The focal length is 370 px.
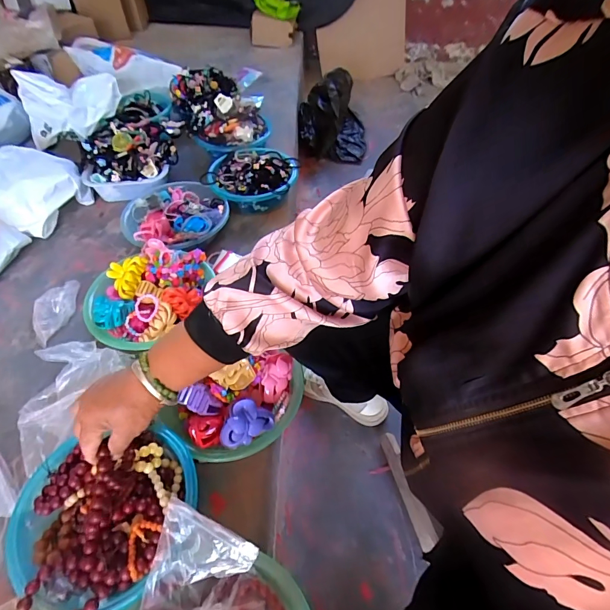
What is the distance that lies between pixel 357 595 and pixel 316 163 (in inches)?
51.63

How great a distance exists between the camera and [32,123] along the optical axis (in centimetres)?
117.7

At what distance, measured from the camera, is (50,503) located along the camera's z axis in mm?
473

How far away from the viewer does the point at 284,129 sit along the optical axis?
1273 mm

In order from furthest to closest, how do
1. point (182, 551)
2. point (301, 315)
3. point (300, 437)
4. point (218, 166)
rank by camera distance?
1. point (218, 166)
2. point (300, 437)
3. point (182, 551)
4. point (301, 315)

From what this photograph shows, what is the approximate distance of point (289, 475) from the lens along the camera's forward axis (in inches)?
29.10

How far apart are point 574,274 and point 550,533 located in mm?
141

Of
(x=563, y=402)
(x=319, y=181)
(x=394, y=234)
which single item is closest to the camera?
(x=563, y=402)

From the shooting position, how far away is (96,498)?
42.1 cm

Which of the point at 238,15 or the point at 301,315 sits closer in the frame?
the point at 301,315

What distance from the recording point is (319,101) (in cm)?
136.7

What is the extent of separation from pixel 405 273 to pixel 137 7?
232.1cm

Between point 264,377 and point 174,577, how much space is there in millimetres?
265

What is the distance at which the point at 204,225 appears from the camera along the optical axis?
2.665 feet

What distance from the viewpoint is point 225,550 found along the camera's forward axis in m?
0.410

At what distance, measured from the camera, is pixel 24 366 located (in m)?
0.687

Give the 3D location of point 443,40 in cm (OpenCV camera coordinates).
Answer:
(72.8, -139.1, 196.5)

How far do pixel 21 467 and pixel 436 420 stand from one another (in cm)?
64.5

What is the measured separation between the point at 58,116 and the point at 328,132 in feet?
2.895

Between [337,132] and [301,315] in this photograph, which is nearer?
[301,315]

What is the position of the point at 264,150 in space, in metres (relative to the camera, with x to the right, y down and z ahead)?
(-0.109, -0.420, 1.014)

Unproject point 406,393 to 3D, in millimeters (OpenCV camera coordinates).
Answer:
(78, 68, 287)

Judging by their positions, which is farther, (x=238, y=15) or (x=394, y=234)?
(x=238, y=15)
